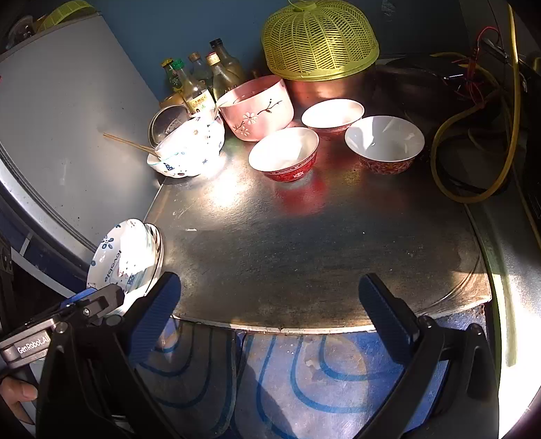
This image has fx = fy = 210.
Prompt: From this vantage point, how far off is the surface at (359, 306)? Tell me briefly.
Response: Maybe 7.3 in.

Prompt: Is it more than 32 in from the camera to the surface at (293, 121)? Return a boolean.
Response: false

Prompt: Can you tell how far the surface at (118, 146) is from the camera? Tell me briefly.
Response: Roughly 16.5 in from the viewpoint.

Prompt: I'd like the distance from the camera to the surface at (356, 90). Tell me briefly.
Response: Roughly 13.0 in.

